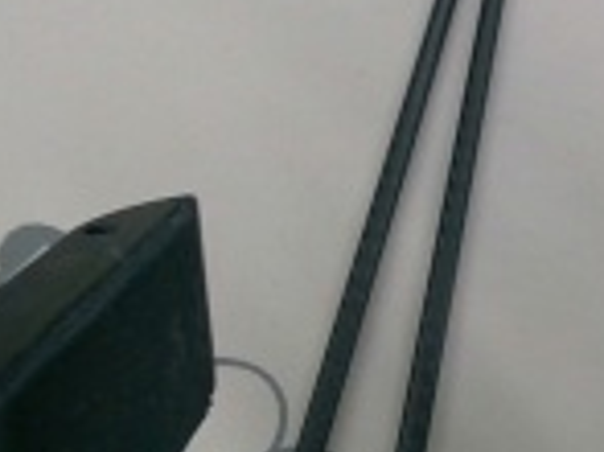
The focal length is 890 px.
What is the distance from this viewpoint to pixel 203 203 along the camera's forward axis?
7.59 inches

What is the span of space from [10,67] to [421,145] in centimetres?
8.8

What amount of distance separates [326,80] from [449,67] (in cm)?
2.7

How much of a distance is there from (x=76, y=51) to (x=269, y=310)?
0.232ft

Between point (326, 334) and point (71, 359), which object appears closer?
point (71, 359)

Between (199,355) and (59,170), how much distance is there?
0.108 m

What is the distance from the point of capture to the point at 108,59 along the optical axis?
203 mm

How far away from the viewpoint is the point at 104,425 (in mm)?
81

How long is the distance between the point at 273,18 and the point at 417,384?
0.086 metres

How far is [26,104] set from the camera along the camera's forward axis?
20.2 cm

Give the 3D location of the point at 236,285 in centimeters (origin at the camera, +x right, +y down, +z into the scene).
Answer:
(-1.2, 1.2, 18.7)

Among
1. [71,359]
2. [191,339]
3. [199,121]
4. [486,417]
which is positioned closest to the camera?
[71,359]

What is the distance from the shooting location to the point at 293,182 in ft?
0.630

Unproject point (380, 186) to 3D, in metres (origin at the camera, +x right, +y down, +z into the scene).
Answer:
(0.017, -0.008, 0.189)

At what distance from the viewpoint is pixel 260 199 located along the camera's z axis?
0.630 feet

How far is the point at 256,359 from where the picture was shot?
18.3 centimetres

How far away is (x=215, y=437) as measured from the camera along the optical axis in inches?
7.07

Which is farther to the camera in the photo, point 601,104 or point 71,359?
point 601,104

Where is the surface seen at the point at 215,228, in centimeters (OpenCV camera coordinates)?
(-1.6, 0.0, 19.1)

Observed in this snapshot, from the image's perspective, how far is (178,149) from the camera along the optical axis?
0.196m

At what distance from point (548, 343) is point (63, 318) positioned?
0.123 metres

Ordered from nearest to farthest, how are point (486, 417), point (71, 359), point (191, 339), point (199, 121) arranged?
point (71, 359) → point (191, 339) → point (486, 417) → point (199, 121)

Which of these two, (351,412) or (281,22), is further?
(281,22)
